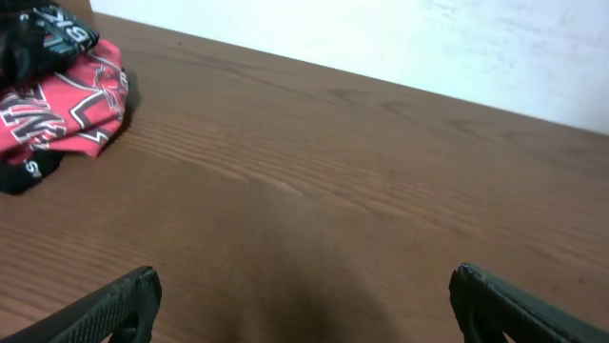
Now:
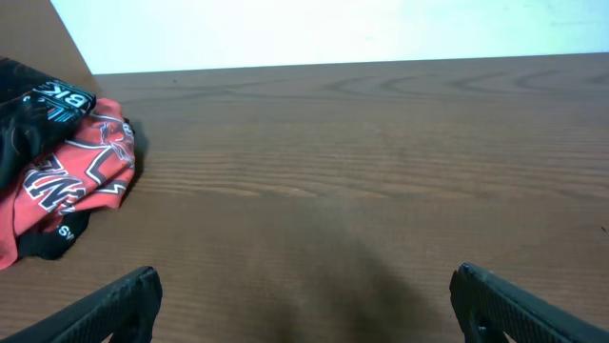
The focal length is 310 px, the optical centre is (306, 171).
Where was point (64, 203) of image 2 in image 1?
[38, 138]
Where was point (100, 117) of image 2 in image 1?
[98, 59]
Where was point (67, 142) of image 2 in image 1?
[56, 75]
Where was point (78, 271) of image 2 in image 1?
[38, 212]
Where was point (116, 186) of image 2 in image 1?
[99, 134]
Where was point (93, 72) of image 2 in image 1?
[94, 9]
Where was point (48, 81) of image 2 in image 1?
[51, 5]
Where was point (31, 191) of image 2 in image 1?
[6, 117]
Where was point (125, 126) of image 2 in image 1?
[122, 75]
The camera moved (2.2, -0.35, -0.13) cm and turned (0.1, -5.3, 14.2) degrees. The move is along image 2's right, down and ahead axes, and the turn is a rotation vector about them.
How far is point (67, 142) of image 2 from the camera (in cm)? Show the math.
In image 1: (56, 75)
Lens distortion: small
Without the rotation = (56, 75) rotated by (-0.1, 5.3, -14.2) degrees = (86, 139)
Shift in x = 86 − 67 = 19 px
Pixels from centre = 86 − 306 = -220 px
Depth = (focal length × move right − pixels from centre × move ahead) / shift = (310 × 2.2 − (-220) × (-0.13)) / 19 = (682 − 28.6) / 19 = 653.4 / 19 = 34.4 cm
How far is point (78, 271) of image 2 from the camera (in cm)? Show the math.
In image 1: (38, 212)
Lens distortion: small
Without the rotation = (38, 212) rotated by (-0.1, 5.3, -14.2) degrees = (101, 266)
Shift in x = 101 − 78 = 23 px
Pixels from centre = 101 − 306 = -205 px
Depth = (focal length × move right − pixels from centre × move ahead) / shift = (310 × 2.2 − (-205) × (-0.13)) / 23 = (682 − 26.65) / 23 = 655.35 / 23 = 28.5 cm
